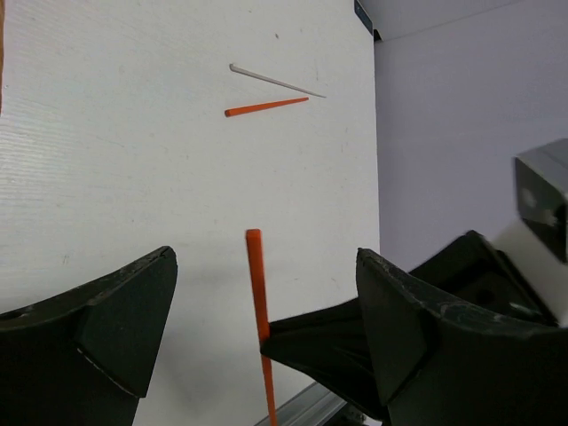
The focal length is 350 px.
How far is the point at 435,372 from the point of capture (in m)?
0.07

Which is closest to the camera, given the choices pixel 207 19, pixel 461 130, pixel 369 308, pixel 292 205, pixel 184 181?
pixel 369 308

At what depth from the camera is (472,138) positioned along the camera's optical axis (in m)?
0.72

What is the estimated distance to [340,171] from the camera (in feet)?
1.99

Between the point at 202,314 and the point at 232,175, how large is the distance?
0.15 meters

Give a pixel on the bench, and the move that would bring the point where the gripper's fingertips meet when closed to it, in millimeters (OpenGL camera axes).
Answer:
[133,160], offset (-110, 62, -130)

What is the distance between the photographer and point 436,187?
0.75 metres

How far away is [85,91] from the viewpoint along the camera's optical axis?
0.816ft

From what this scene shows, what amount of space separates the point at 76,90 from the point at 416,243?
0.71 m

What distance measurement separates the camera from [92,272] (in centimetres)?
24.9

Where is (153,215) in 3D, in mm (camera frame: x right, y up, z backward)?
(-104, 1, -293)

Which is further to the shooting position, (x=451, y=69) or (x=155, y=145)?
(x=451, y=69)

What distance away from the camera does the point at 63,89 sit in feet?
0.78

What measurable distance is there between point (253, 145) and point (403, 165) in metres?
0.50

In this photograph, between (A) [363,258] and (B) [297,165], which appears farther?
(B) [297,165]

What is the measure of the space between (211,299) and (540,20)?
796 millimetres

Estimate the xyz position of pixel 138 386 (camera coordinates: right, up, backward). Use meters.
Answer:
(-0.044, -0.053, -0.109)

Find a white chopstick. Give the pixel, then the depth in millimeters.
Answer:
(277, 81), 453 millimeters

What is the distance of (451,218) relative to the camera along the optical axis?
73.2 centimetres
